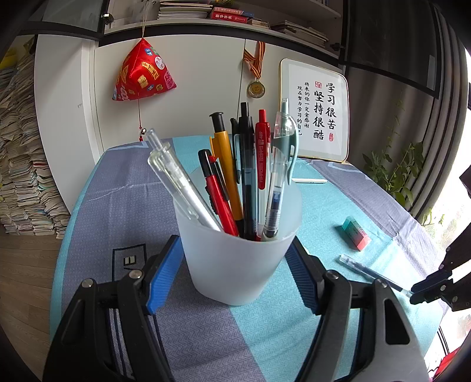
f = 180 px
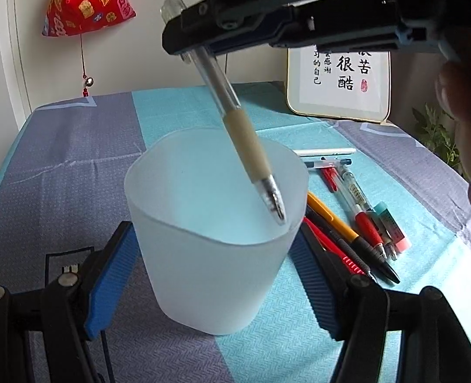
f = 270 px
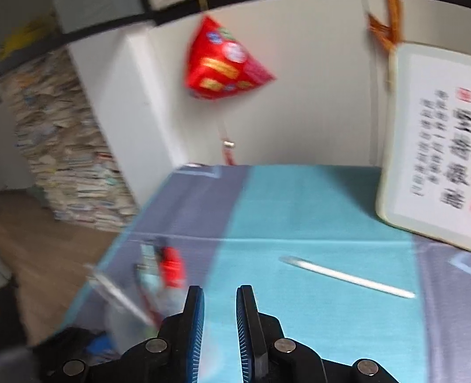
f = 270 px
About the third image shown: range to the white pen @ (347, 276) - 273 millimeters.
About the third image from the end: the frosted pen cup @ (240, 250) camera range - 80 millimeters.
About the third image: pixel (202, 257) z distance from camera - 347 millimeters.
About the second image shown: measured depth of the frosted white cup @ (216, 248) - 81 millimeters.
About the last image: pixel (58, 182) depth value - 1259 millimeters.
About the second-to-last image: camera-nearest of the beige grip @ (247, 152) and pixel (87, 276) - Pixel (87, 276).
